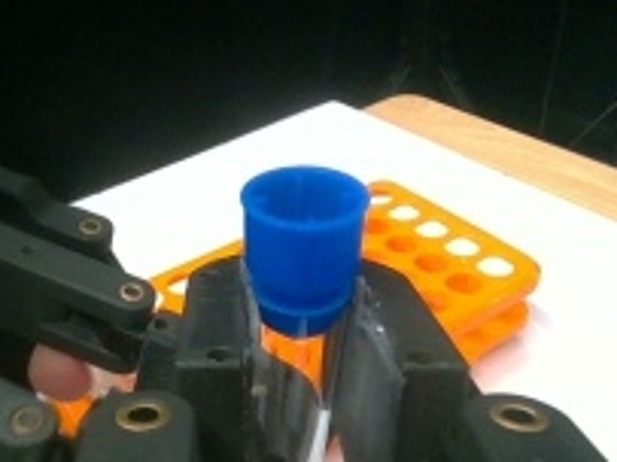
whats closer to the camera the blue cap seen at (x=305, y=244) or the spot at pixel (x=348, y=56) Answer: blue cap seen at (x=305, y=244)
What distance is the spot at pixel (x=405, y=165) from the camera at, in millimeters? A rough figure will do. Answer: 538
Q: distance between the blue cap seen at (x=305, y=244) and the spot at pixel (x=348, y=56), in millimeters? A rough figure will do. Answer: 1517
The spot at pixel (x=503, y=323): how much farther than the spot at pixel (x=22, y=457), in millimeters? A rough figure will do. Answer: 257
distance the spot at pixel (x=460, y=16) and the spot at pixel (x=44, y=241)
(Unit: millimeters) A rough figure will do. Answer: 1581
Report the depth value at the spot at pixel (x=92, y=135). (Unit: millimeters) A rough figure will do. Answer: 1116
ok so the spot at pixel (x=460, y=16) and the spot at pixel (x=44, y=241), which one is further away from the camera in this shot Answer: spot at pixel (x=460, y=16)
Between the spot at pixel (x=92, y=135) and the spot at pixel (x=22, y=457), what's the distance, in millimeters? A rough figure will do. Answer: 1092
